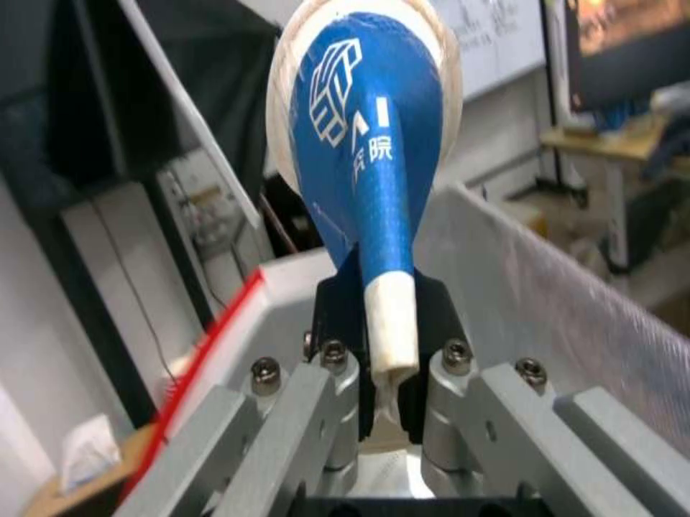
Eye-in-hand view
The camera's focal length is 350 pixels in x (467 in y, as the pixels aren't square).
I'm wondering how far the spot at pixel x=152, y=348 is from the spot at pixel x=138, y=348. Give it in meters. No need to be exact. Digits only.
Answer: 0.03
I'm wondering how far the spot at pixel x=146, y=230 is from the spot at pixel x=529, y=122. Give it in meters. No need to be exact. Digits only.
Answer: 2.27
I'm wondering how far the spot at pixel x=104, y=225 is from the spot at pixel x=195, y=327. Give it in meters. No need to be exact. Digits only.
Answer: 0.30
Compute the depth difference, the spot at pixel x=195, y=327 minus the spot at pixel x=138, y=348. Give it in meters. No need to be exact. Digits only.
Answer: 0.18
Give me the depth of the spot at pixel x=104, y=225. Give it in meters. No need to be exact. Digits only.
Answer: 0.73
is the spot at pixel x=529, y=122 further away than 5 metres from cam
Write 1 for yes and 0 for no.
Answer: 0
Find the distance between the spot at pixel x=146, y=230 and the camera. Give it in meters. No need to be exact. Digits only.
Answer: 0.82
